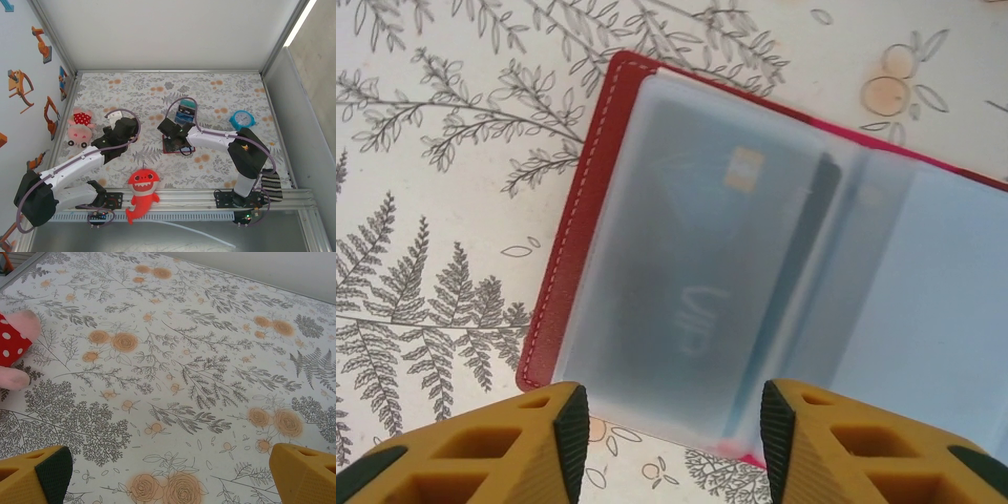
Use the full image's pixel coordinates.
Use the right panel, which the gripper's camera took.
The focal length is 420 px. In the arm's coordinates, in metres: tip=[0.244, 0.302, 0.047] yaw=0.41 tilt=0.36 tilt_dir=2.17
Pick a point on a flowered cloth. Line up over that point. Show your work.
Flowered cloth: pixel (431, 158)
Spot straight below the gripper: (682, 355)
Error right in the image ≈ -0.076 m
Error up in the image ≈ 0.059 m
Image right, in the arm's axes = (cos(yaw), sin(yaw)) = (cos(0.41), sin(0.41)) = (0.917, 0.399)
Image up, in the arm's axes = (-sin(yaw), cos(yaw)) = (-0.399, 0.917)
Move = error right × image right + error up × image up = -0.076 × (0.917, 0.399) + 0.059 × (-0.399, 0.917) = (-0.093, 0.024) m
Target = tip + move = (0.244, 0.302) + (-0.093, 0.024) = (0.151, 0.326) m
Distance to move = √((-0.093)² + 0.024²) = 0.096 m
Lined up before moving (within 0.02 m)? 0.096 ≥ 0.02, so no
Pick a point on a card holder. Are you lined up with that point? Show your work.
Card holder: pixel (573, 226)
Spot straight below the gripper: (682, 355)
Error right in the image ≈ -0.033 m
Error up in the image ≈ 0.038 m
Image right, in the arm's axes = (cos(yaw), sin(yaw)) = (cos(0.41), sin(0.41)) = (0.917, 0.399)
Image up, in the arm's axes = (-sin(yaw), cos(yaw)) = (-0.399, 0.917)
Move = error right × image right + error up × image up = -0.033 × (0.917, 0.399) + 0.038 × (-0.399, 0.917) = (-0.045, 0.022) m
Target = tip + move = (0.244, 0.302) + (-0.045, 0.022) = (0.199, 0.324) m
Distance to move = √((-0.045)² + 0.022²) = 0.050 m
Lined up (within 0.02 m)? 0.050 ≥ 0.02, so no
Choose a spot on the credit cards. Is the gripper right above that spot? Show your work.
Credit cards: pixel (693, 251)
Spot straight below the gripper: (682, 355)
Error right in the image ≈ 0.004 m
Error up in the image ≈ 0.031 m
Image right, in the arm's axes = (cos(yaw), sin(yaw)) = (cos(0.41), sin(0.41)) = (0.917, 0.399)
Image up, in the arm's axes = (-sin(yaw), cos(yaw)) = (-0.399, 0.917)
Move = error right × image right + error up × image up = 0.004 × (0.917, 0.399) + 0.031 × (-0.399, 0.917) = (-0.009, 0.030) m
Target = tip + move = (0.244, 0.302) + (-0.009, 0.030) = (0.235, 0.332) m
Distance to move = √((-0.009)² + 0.030²) = 0.031 m
Lined up (within 0.02 m)? 0.031 ≥ 0.02, so no
